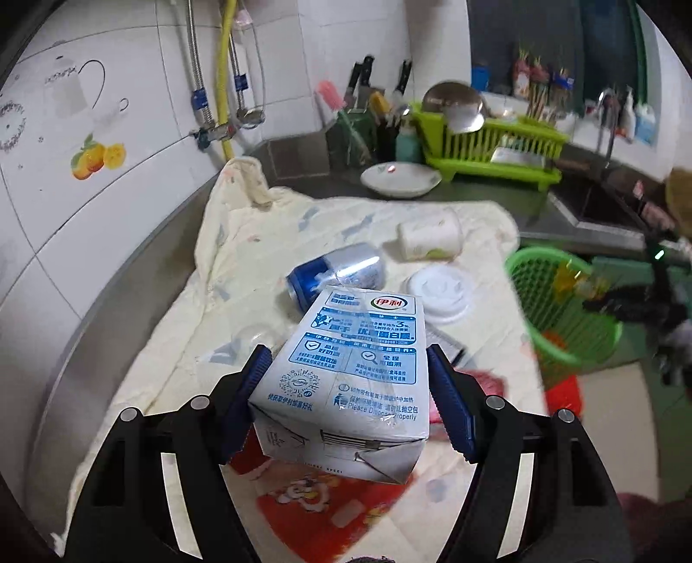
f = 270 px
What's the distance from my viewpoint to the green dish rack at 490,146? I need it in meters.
0.510 meters
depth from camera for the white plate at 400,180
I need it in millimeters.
604 millimeters
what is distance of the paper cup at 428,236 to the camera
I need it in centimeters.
34.7 centimeters
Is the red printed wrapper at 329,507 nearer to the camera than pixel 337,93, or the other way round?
the red printed wrapper at 329,507
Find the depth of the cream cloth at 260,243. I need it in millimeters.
458 millimeters
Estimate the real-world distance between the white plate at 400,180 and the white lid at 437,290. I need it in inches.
15.2 inches
